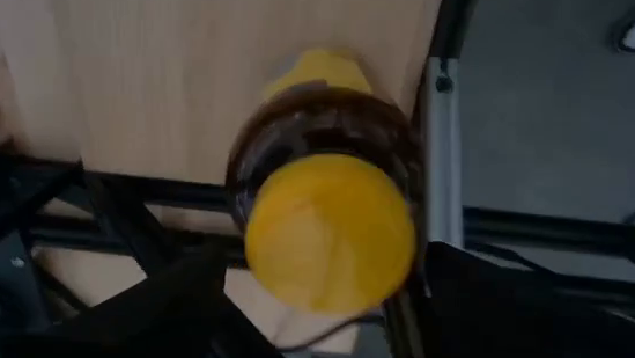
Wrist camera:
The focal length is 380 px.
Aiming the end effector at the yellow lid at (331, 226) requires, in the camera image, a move up.
